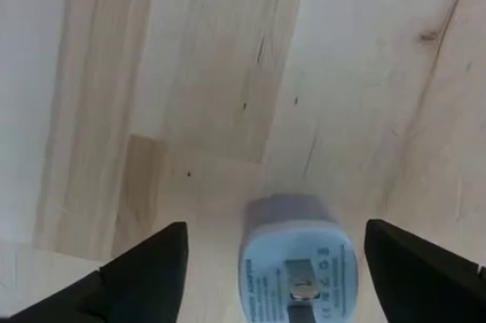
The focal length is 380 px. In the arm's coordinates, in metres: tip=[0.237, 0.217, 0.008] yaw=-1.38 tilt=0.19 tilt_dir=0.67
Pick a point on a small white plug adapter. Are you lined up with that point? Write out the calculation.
Small white plug adapter: pixel (295, 275)
Spot straight below the gripper: (286, 240)
Offset right in the picture ≈ 0.002 m
Offset up in the picture ≈ -0.004 m
Picture right, in the arm's axes = (cos(yaw), sin(yaw)) = (cos(-1.38), sin(-1.38)) = (0.190, -0.982)
Picture up, in the arm's axes = (-sin(yaw), cos(yaw)) = (0.982, 0.190)
Move = offset right × picture right + offset up × picture up = 0.002 × (0.190, -0.982) + (-0.004) × (0.982, 0.190) = (-0.004, -0.003) m
New position = tip + move = (0.237, 0.217) + (-0.004, -0.003) = (0.233, 0.214) m
Distance to move = √((-0.004)² + (-0.003)²) = 0.005 m
Lined up (within 0.02 m)? 0.005 < 0.02, so yes
